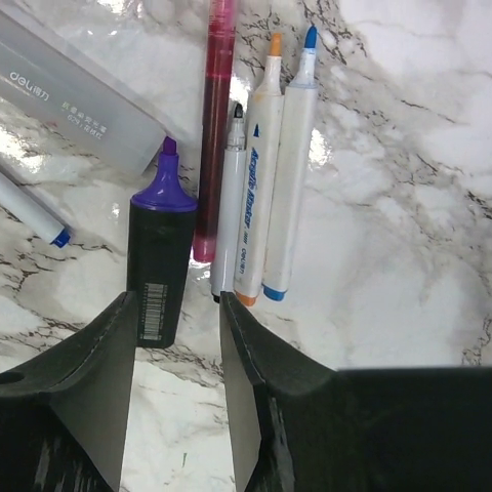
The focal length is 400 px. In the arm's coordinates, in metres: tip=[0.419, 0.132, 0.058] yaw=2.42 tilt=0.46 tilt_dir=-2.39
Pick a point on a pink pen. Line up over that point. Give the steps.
Pink pen: pixel (206, 220)
Going straight down, the gripper lands at: (177, 271)
Gap right in the picture ≈ 0.013 m
Gap up in the picture ≈ 0.021 m
Picture right, in the arm's axes = (cos(yaw), sin(yaw)) = (cos(2.42), sin(2.42)) = (-0.751, 0.661)
Picture up, in the arm's axes = (-sin(yaw), cos(yaw)) = (-0.661, -0.751)
Move = gap right × picture right + gap up × picture up = 0.013 × (-0.751, 0.661) + 0.021 × (-0.661, -0.751) = (-0.024, -0.007) m
Goal = tip + move = (0.419, 0.132) + (-0.024, -0.007) = (0.395, 0.125) m
Distance to move = √((-0.024)² + (-0.007)²) = 0.025 m
Lined up to begin with (within 0.02 m)? 0.025 ≥ 0.02, so no
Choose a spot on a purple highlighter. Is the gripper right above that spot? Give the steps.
Purple highlighter: pixel (163, 210)
Going straight down, the gripper lands at: (177, 271)
Gap right in the picture ≈ -0.005 m
Gap up in the picture ≈ 0.028 m
Picture right, in the arm's axes = (cos(yaw), sin(yaw)) = (cos(2.42), sin(2.42)) = (-0.751, 0.661)
Picture up, in the arm's axes = (-sin(yaw), cos(yaw)) = (-0.661, -0.751)
Move = gap right × picture right + gap up × picture up = -0.005 × (-0.751, 0.661) + 0.028 × (-0.661, -0.751) = (-0.015, -0.024) m
Goal = tip + move = (0.419, 0.132) + (-0.015, -0.024) = (0.404, 0.108) m
Distance to move = √((-0.015)² + (-0.024)²) = 0.028 m
Lined up (within 0.02 m)? 0.028 ≥ 0.02, so no
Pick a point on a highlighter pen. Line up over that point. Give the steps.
Highlighter pen: pixel (301, 91)
Going straight down, the gripper lands at: (177, 271)
Gap right in the picture ≈ 0.048 m
Gap up in the picture ≈ 0.071 m
Picture right, in the arm's axes = (cos(yaw), sin(yaw)) = (cos(2.42), sin(2.42)) = (-0.751, 0.661)
Picture up, in the arm's axes = (-sin(yaw), cos(yaw)) = (-0.661, -0.751)
Move = gap right × picture right + gap up × picture up = 0.048 × (-0.751, 0.661) + 0.071 × (-0.661, -0.751) = (-0.083, -0.022) m
Goal = tip + move = (0.419, 0.132) + (-0.083, -0.022) = (0.336, 0.110) m
Distance to move = √((-0.083)² + (-0.022)²) = 0.086 m
Lined up to begin with (within 0.02 m)? 0.086 ≥ 0.02, so no
